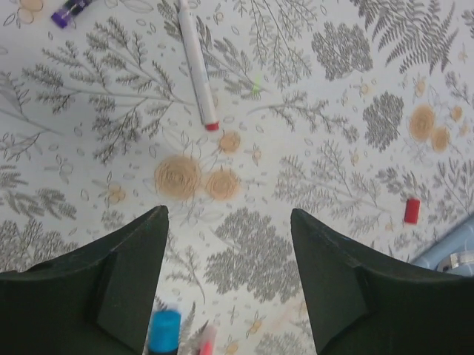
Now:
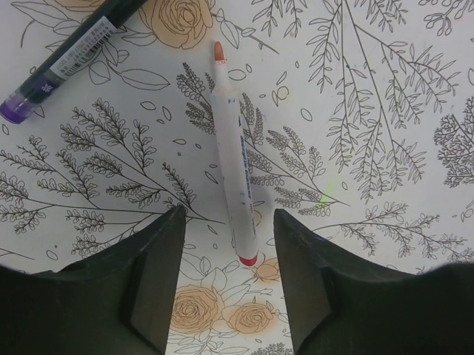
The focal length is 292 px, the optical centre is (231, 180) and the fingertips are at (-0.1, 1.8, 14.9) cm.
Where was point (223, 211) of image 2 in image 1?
[193, 96]
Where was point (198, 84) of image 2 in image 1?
[170, 10]
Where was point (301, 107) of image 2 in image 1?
[232, 26]
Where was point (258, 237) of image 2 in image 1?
[217, 113]
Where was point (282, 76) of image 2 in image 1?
[218, 6]
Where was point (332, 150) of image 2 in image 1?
[254, 54]
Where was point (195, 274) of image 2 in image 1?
[178, 146]
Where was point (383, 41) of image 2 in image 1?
out of view
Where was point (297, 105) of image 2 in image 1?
[229, 24]
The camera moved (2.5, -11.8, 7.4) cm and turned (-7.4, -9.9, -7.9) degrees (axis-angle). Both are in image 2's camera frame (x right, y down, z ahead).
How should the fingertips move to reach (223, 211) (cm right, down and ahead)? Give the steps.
Match in image 1: (193, 96)
Lens distortion: small
Without the rotation = (193, 96) rotated by (7.4, 9.9, 7.9) degrees = (258, 53)
Disparity in y = 53 - 211 = -158 px
Pixels from centre = 53 - 180 = -127 px
Depth = (focal length * move down - pixels from centre * move ahead) / disparity = (292 * (-11.8) - (-127) * 7.4) / (-158) = (-3445.6 - (-939.8)) / (-158) = -2505.8 / (-158) = 15.9 cm
Right of the camera = (x - centre x) * depth / focal length = (223 - 231) * 15.9 / 292 = -0.4 cm
Down from the camera = (y - centre y) * depth / focal length = (211 - 180) * 15.9 / 292 = 1.7 cm
Offset = (right, down, depth) - fingertips = (-0.4, 1.7, 15.9) - (-0.1, 1.8, 14.9) = (-0.3, -0.1, 1.0) cm
Between the fingers? maybe
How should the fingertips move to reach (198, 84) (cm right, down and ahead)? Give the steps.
Match in image 1: (170, 10)
Lens distortion: small
Without the rotation = (170, 10) rotated by (7.4, 9.9, 7.9) degrees = (246, -46)
Disparity in y = -46 - 84 = -130 px
Pixels from centre = -46 - 180 = -226 px
Depth = (focal length * move down - pixels from centre * move ahead) / disparity = (292 * (-11.8) - (-226) * 7.4) / (-130) = (-3445.6 - (-1672.4)) / (-130) = -1773.2 / (-130) = 13.6 cm
Right of the camera = (x - centre x) * depth / focal length = (198 - 231) * 13.6 / 292 = -1.5 cm
Down from the camera = (y - centre y) * depth / focal length = (84 - 180) * 13.6 / 292 = -4.5 cm
Offset = (right, down, depth) - fingertips = (-1.5, -4.5, 13.6) - (-0.1, 1.8, 14.9) = (-1.4, -6.3, -1.3) cm
Between the fingers? no
